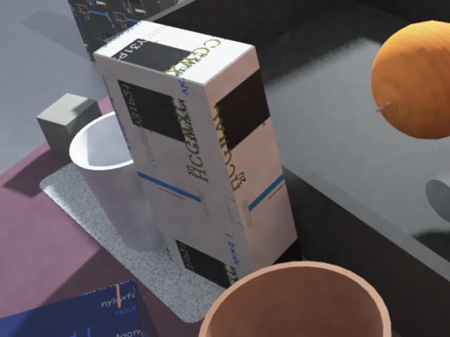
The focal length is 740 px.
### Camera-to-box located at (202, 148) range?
roughly 38.4 centimeters

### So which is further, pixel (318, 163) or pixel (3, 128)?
pixel (3, 128)

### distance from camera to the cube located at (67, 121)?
roughly 60.0 centimeters

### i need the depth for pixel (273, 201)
roughly 41.9 centimeters

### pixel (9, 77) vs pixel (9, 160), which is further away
pixel (9, 77)

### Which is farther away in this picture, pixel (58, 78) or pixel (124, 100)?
pixel (58, 78)

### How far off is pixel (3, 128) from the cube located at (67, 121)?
roughly 143.0 centimeters

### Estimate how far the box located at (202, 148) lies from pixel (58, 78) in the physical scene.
roughly 179.7 centimeters

